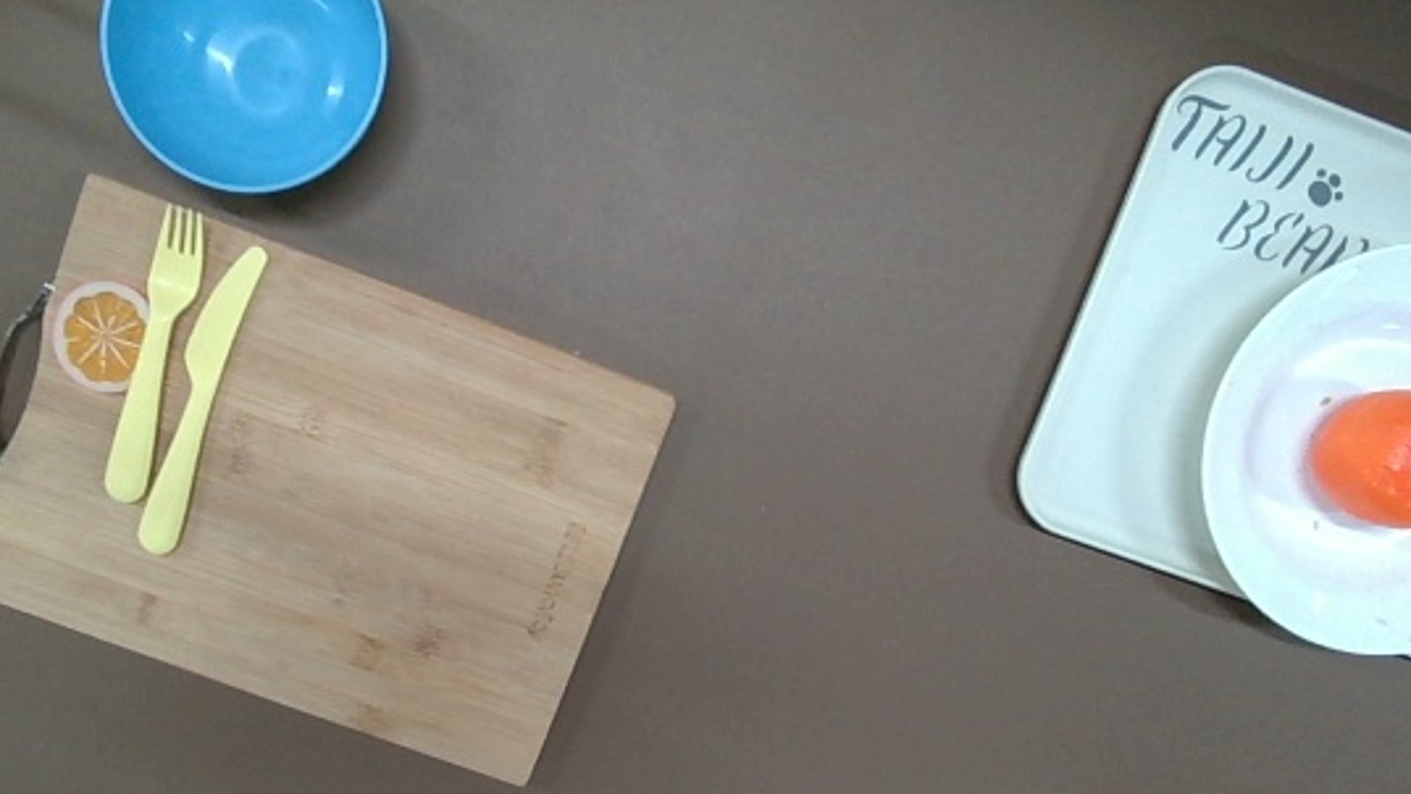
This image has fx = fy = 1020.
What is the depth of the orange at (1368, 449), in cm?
54.3
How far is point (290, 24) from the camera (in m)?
0.517
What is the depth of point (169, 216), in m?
0.526
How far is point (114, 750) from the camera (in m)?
0.578
